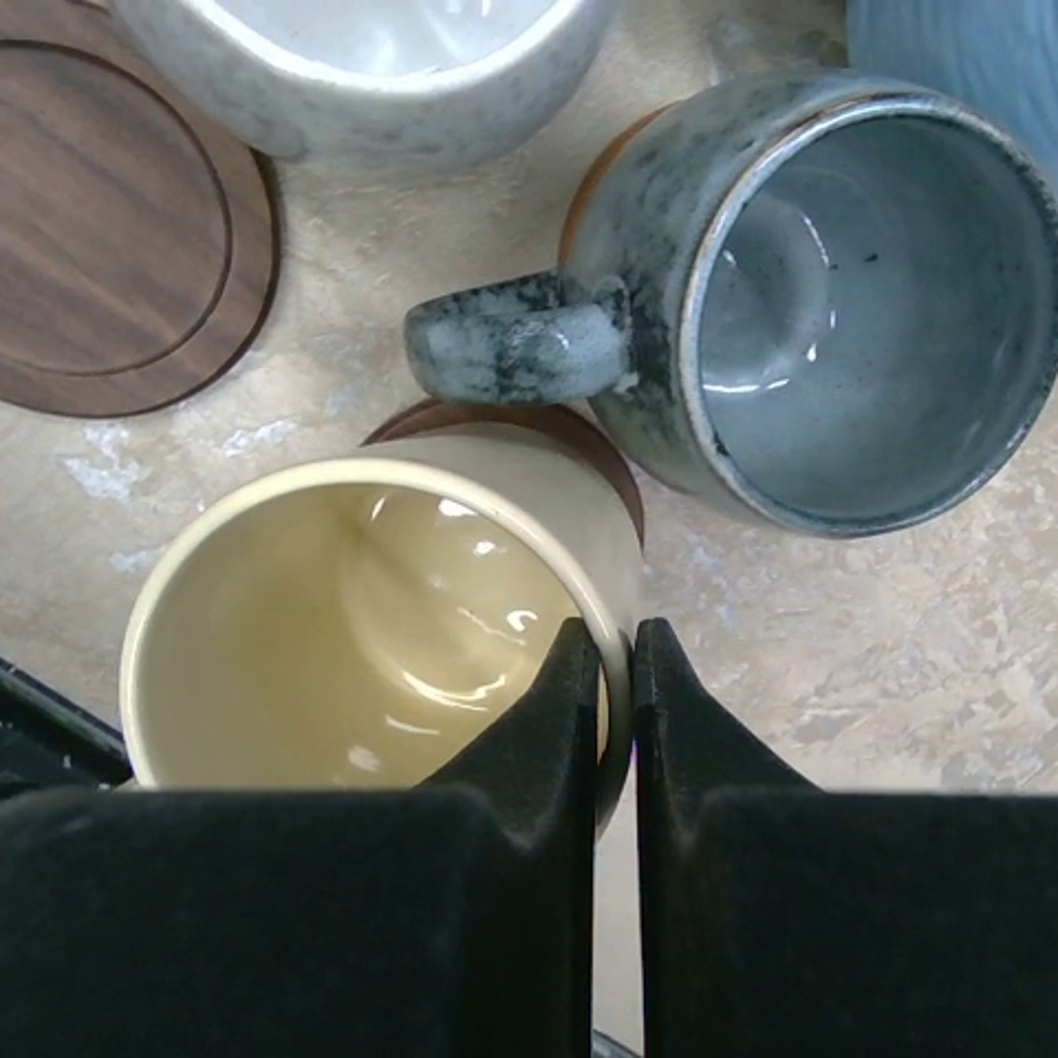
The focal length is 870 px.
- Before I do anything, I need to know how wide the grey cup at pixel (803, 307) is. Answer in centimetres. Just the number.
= 10.1
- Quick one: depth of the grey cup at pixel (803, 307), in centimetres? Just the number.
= 23.4
